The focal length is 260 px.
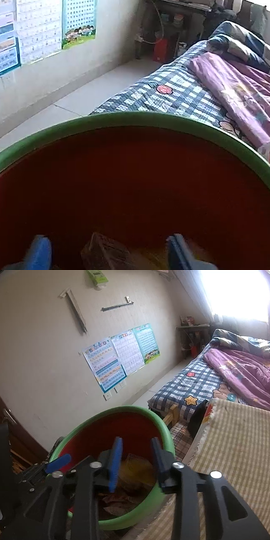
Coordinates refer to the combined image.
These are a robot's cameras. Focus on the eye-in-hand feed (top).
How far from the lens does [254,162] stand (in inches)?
7.70

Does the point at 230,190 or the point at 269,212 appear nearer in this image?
the point at 269,212

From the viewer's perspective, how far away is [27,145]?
18.7 cm

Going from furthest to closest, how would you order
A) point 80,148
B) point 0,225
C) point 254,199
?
point 80,148 > point 254,199 > point 0,225

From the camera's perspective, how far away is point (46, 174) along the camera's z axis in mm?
208

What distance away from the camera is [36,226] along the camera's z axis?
0.717 ft

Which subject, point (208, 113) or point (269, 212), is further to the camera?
point (208, 113)

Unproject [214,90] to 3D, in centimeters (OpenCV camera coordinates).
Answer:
(39.1, -22.6, 123.1)

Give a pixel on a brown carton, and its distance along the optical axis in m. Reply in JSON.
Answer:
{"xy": [111, 264], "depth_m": 0.247}

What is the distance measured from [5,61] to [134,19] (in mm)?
1560

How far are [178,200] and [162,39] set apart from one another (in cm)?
269.1

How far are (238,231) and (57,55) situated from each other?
1.787 metres

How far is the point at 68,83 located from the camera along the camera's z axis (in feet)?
6.498

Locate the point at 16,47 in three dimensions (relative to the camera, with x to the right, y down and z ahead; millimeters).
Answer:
(-682, -540, 1377)

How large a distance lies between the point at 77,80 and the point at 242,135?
145.2 cm

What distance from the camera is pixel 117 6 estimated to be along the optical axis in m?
2.143

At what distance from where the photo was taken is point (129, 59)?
2728 mm

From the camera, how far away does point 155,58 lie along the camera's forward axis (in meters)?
2.790
